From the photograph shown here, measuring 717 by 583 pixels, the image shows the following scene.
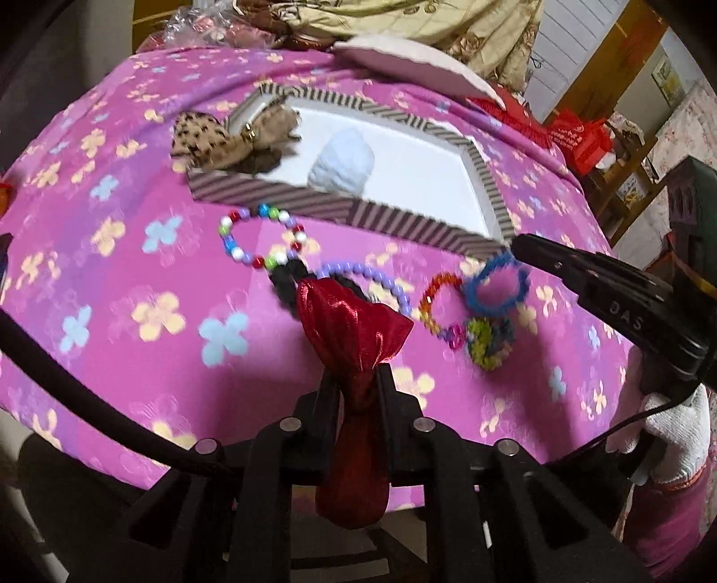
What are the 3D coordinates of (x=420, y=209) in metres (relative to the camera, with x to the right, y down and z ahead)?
(0.067, -0.100, 0.286)

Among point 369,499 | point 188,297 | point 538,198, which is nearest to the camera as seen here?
point 369,499

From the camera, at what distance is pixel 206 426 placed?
0.141 m

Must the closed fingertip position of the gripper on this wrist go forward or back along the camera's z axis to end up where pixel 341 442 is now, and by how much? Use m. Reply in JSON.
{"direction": "back", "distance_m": 0.035}

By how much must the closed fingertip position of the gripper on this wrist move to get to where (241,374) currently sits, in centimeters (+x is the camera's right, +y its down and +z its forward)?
(-7.6, 1.3, 3.3)

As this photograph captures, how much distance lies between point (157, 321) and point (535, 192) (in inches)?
24.85

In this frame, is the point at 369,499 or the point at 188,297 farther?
the point at 188,297

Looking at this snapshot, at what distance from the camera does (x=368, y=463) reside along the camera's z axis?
8.7 cm

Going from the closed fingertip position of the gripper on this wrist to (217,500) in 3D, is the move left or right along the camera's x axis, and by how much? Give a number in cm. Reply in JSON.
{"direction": "left", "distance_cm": 3.6}

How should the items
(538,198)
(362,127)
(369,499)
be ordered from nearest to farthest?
(369,499), (362,127), (538,198)

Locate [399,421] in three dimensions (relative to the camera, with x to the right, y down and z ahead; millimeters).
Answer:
(13, 37, 79)

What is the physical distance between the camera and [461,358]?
0.713ft

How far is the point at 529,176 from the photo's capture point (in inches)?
18.98

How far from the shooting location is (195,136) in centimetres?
17.8

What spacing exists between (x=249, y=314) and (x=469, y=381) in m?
0.181

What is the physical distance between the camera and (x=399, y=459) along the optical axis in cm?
6.5

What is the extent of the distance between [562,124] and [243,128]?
1.548 m

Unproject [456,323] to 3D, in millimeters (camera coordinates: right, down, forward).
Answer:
(86, 19, 232)

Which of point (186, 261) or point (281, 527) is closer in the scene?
point (281, 527)

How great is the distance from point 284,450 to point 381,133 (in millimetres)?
398

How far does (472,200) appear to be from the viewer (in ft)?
1.093

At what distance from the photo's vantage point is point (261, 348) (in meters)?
0.176

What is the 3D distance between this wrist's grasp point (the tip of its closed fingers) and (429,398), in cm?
9.2

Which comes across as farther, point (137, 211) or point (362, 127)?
point (362, 127)

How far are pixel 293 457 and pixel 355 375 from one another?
43 mm

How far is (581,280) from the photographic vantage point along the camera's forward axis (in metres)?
0.110

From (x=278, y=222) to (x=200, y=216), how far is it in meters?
0.073
